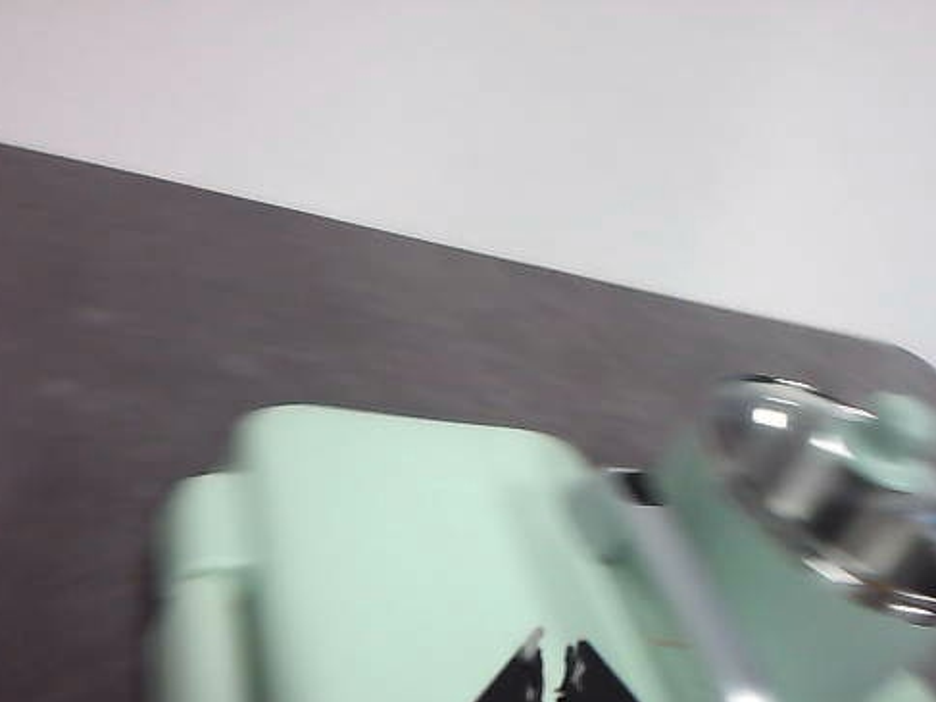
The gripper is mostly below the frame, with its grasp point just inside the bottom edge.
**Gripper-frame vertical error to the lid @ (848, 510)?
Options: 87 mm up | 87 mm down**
87 mm down

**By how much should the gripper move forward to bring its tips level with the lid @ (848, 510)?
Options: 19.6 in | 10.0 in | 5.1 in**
10.0 in

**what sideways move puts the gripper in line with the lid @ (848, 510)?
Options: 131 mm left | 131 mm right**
131 mm right

